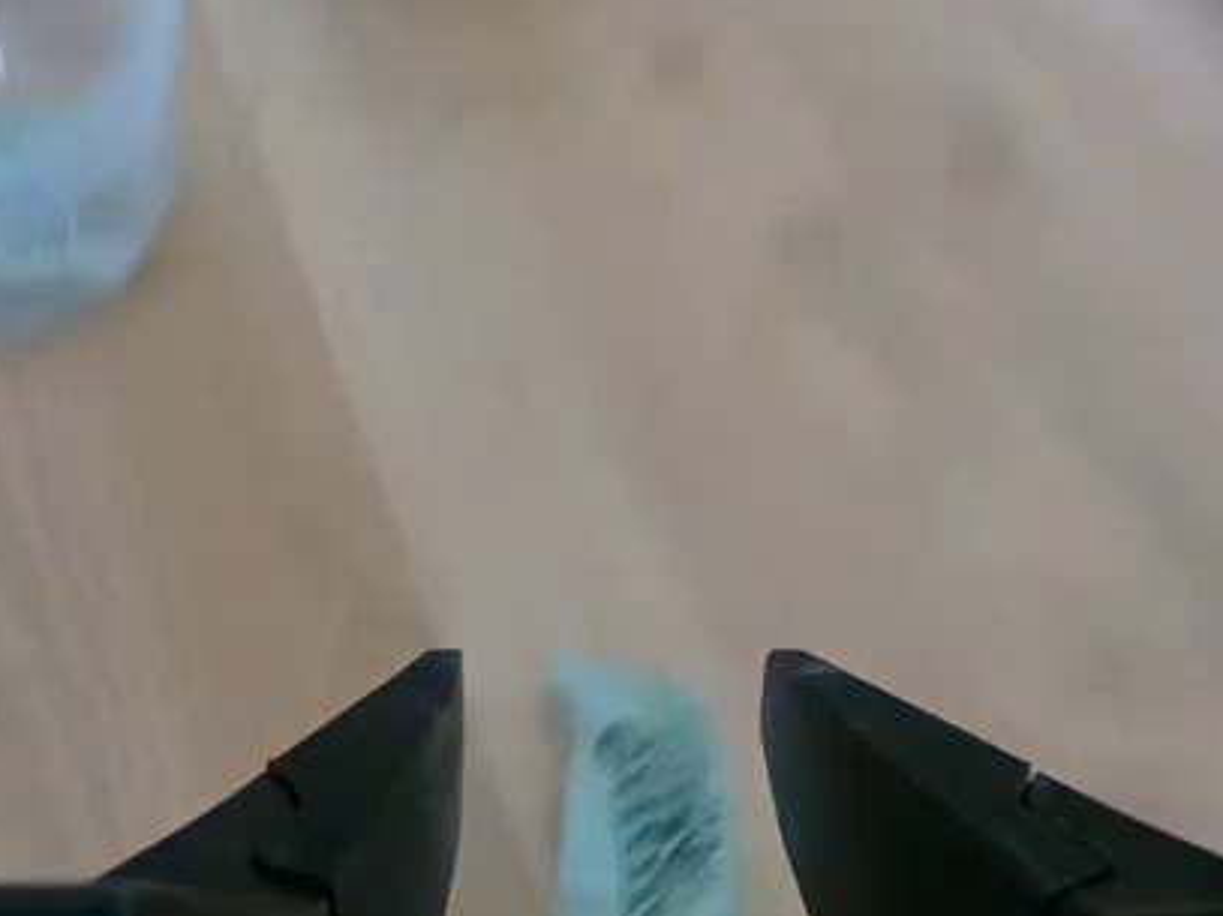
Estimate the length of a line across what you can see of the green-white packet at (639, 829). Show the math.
Physical size ≈ 2.9 cm
Endpoints: (560, 828), (734, 832)
Apparent size = √((734 − 560)² + (832 − 828)²) = 174 px
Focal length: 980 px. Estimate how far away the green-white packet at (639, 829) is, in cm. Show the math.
Distance from the camera = focal length × physical size / apparent size = 980 × 2.9 / 174 = 16.3 cm
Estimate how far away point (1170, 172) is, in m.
0.241
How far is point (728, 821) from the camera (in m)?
0.165
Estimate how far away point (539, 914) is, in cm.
15.7
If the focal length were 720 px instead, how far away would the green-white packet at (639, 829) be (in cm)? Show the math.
Distance from the camera = focal length × physical size / apparent size = 720 × 2.9 / 174 = 12.0 cm
